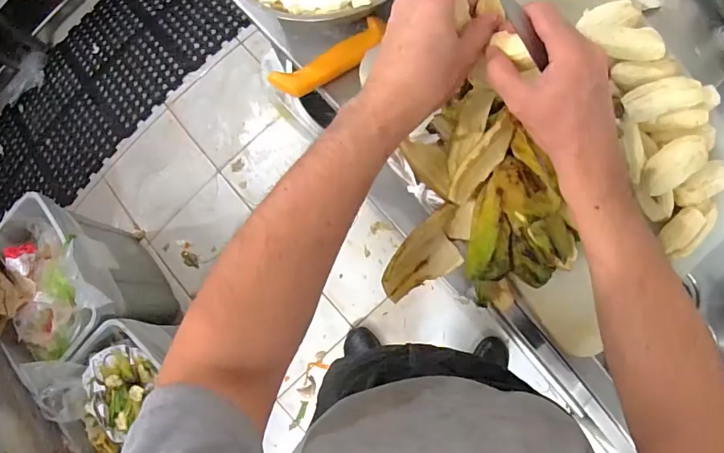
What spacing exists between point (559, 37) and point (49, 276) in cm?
102.3

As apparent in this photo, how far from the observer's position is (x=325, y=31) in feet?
1.78

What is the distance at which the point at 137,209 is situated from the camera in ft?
4.44

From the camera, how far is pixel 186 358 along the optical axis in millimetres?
282

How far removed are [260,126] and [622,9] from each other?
1091 millimetres

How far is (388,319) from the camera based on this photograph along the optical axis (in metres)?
1.25

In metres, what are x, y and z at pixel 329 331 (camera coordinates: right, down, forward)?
(-0.089, 0.275, 1.281)

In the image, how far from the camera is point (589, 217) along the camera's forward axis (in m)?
0.32

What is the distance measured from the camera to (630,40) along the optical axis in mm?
417

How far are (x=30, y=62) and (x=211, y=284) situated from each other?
1.62 meters

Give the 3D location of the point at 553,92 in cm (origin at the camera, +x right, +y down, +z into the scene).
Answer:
(12.7, -9.6, 31.3)

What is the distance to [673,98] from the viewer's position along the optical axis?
1.315 ft

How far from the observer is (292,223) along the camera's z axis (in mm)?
306

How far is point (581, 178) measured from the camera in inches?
12.62

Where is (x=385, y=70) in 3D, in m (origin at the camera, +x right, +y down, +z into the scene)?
(0.014, -0.109, 0.332)
